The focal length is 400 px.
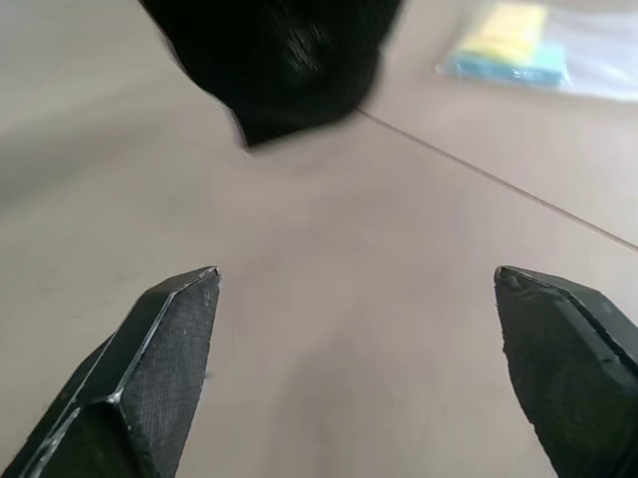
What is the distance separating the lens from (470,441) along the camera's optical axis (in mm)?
107

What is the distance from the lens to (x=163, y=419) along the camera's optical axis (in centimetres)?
6.6

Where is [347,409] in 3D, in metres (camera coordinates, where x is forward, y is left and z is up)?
(0.118, -0.010, -0.052)

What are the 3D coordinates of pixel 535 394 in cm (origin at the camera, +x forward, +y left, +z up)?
(7.7, -4.4, -3.1)

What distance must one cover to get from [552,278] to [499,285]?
0.017 metres

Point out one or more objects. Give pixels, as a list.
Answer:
- pouch (280, 60)

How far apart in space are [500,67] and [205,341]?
0.920ft

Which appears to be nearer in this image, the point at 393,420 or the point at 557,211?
the point at 393,420

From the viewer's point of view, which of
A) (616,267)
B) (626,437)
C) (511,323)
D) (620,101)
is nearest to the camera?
(626,437)

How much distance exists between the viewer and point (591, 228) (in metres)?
0.176

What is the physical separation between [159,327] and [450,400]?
9.0cm

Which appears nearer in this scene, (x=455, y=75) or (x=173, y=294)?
(x=173, y=294)

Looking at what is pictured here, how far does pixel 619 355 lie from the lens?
6.0 cm

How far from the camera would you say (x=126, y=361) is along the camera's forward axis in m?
0.060

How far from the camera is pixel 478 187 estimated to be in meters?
0.198

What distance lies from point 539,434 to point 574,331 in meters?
0.024

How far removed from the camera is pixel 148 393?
0.203ft

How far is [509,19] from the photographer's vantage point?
293mm
